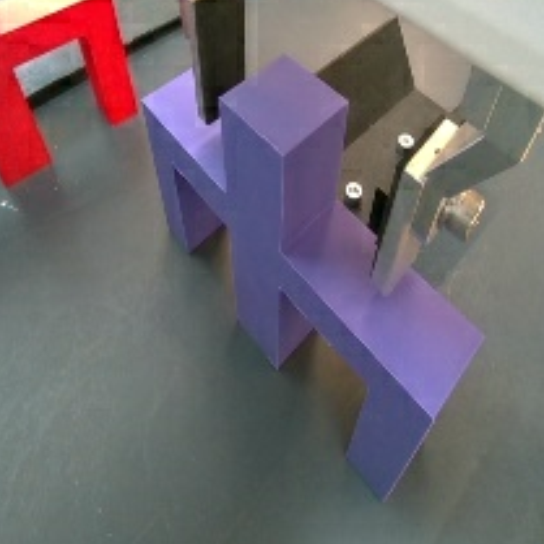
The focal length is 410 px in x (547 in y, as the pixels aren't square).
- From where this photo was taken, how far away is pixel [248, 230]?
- 6.1 inches
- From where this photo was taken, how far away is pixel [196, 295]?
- 8.5 inches
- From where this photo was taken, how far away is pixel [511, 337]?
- 8.1 inches
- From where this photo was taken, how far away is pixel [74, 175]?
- 10.1 inches
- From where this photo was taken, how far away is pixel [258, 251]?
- 6.2 inches
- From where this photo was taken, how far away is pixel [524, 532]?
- 6.5 inches
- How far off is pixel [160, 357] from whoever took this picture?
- 7.9 inches
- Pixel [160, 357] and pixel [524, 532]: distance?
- 6.6 inches
